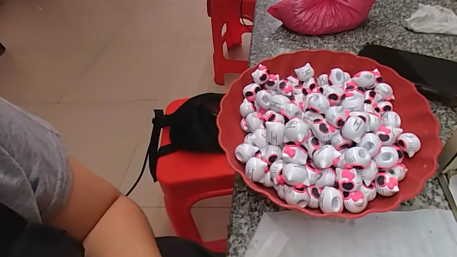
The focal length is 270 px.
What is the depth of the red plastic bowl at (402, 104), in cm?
32.4
